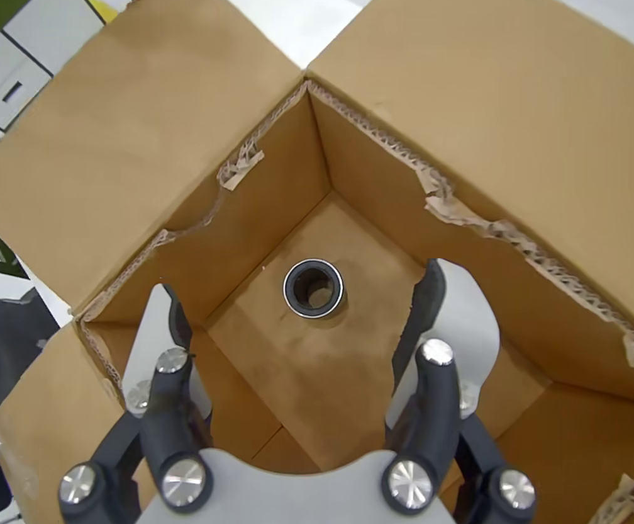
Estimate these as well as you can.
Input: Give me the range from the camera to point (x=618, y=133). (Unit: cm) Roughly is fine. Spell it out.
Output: Fifteen centimetres.
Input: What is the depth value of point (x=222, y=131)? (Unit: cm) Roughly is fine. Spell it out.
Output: Twenty centimetres.
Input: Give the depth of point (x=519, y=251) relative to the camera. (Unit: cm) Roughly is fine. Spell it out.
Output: Sixteen centimetres.
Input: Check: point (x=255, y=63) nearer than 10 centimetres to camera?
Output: No.
